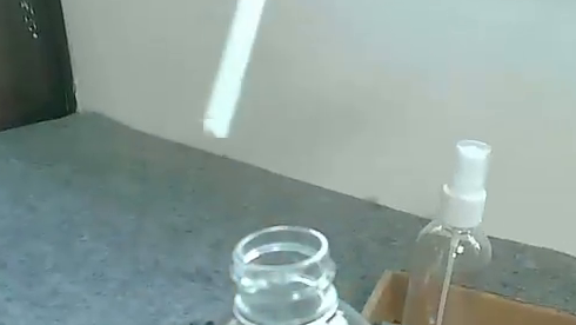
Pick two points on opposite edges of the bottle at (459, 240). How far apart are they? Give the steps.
Real span ≈ 3.7 cm
Opposite edges: (425, 226), (490, 254)
Apparent span = √((490 − 425)² + (254 − 226)²) = 71 px
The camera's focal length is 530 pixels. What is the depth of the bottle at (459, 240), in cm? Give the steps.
Distance from the camera = focal length × real span / apparent span = 530 × 3.7 / 71 = 27.6 cm
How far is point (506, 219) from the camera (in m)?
0.465
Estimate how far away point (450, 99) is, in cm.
45.2
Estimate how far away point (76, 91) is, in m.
0.726
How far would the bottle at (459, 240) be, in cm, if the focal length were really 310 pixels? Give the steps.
Distance from the camera = focal length × real span / apparent span = 310 × 3.7 / 71 = 16.2 cm
